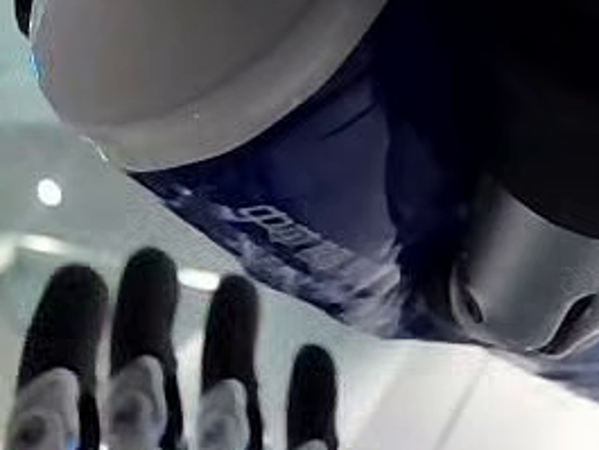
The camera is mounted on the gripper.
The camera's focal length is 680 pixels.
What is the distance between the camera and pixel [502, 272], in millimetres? 77 mm.
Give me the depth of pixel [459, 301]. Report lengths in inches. 3.3 in.
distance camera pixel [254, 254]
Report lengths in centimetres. 7.7 cm.
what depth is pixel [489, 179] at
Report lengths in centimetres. 7.0 cm.
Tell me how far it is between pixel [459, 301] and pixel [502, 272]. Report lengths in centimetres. 1.0 cm.
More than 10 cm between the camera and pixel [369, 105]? No.
